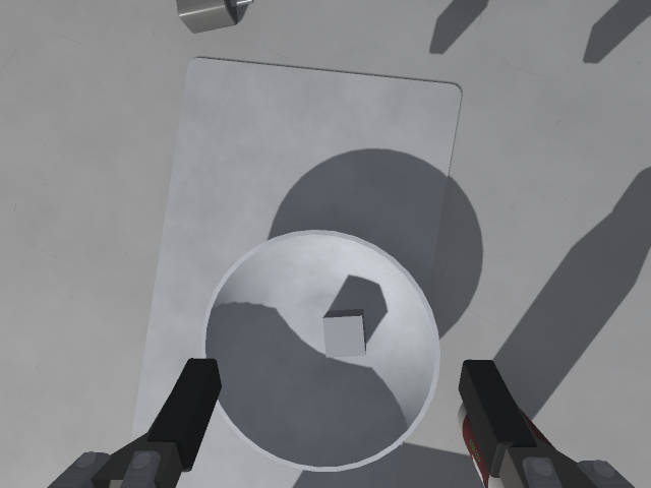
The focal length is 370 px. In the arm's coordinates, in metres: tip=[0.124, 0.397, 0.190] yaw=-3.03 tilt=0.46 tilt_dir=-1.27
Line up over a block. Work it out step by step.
Block: pixel (345, 332)
Spot straight below the gripper: (353, 317)
Gap right in the image ≈ -0.005 m
Gap up in the image ≈ -0.009 m
Image right, in the arm's axes = (cos(yaw), sin(yaw)) = (cos(-3.03), sin(-3.03)) = (-0.994, -0.111)
Image up, in the arm's axes = (-sin(yaw), cos(yaw)) = (0.111, -0.994)
Move = gap right × image right + gap up × image up = -0.005 × (-0.994, -0.111) + (-0.009) × (0.111, -0.994) = (0.004, 0.010) m
Target = tip + move = (0.124, 0.397) + (0.004, 0.010) = (0.128, 0.407) m
Distance to move = √(0.004² + 0.010²) = 0.011 m
Lined up before moving (within 0.02 m)? 0.011 < 0.02, so yes
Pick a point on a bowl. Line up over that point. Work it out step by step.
Bowl: pixel (291, 364)
Spot straight below the gripper: (353, 317)
Gap right in the image ≈ -0.047 m
Gap up in the image ≈ -0.040 m
Image right, in the arm's axes = (cos(yaw), sin(yaw)) = (cos(-3.03), sin(-3.03)) = (-0.994, -0.111)
Image up, in the arm's axes = (-sin(yaw), cos(yaw)) = (0.111, -0.994)
Move = gap right × image right + gap up × image up = -0.047 × (-0.994, -0.111) + (-0.040) × (0.111, -0.994) = (0.042, 0.045) m
Target = tip + move = (0.124, 0.397) + (0.042, 0.045) = (0.166, 0.442) m
Distance to move = √(0.042² + 0.045²) = 0.062 m
Lined up before moving (within 0.02 m)? 0.062 ≥ 0.02, so no
